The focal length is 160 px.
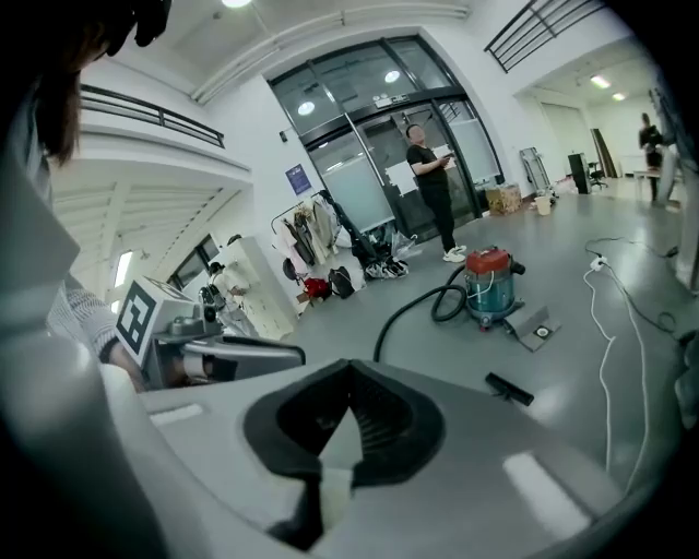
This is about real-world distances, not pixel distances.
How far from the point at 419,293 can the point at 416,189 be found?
2.198 m

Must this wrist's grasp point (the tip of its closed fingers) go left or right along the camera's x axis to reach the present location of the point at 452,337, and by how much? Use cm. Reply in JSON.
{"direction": "right", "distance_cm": 67.9}

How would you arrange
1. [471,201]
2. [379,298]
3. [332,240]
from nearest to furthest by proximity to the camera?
[379,298]
[332,240]
[471,201]

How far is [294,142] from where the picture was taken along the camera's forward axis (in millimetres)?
2242

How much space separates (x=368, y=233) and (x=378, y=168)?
1215mm

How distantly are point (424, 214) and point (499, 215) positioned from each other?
1521 millimetres

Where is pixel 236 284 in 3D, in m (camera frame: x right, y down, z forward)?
(-1.742, 0.076, 2.223)

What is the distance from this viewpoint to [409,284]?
190.3cm

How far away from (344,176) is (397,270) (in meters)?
2.006

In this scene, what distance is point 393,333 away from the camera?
1279 millimetres

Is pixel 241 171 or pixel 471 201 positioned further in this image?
pixel 471 201

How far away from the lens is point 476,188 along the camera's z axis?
8.779 ft

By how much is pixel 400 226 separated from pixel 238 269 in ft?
9.915

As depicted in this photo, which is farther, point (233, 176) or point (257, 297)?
point (257, 297)

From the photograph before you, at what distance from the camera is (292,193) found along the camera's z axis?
251.3 cm

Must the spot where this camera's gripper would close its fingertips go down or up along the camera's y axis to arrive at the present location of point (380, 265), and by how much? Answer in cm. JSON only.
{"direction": "up", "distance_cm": 24.5}

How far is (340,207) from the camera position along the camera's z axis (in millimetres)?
2469

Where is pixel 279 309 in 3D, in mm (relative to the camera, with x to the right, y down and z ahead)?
(-1255, 529, 2730)

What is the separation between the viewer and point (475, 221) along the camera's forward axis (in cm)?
276.9

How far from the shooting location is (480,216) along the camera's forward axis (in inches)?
108.74

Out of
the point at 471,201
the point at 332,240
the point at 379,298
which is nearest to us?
the point at 379,298

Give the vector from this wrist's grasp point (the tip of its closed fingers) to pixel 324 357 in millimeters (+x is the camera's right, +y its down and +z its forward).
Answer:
(-224, 649, 1282)

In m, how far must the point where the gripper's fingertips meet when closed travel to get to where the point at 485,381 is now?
0.955

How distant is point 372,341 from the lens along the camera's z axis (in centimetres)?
131.5

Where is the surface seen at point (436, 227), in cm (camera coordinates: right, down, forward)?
(169.2, -102.5, 296.9)

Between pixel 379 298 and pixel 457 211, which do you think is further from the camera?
pixel 457 211

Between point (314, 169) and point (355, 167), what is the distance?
0.778m
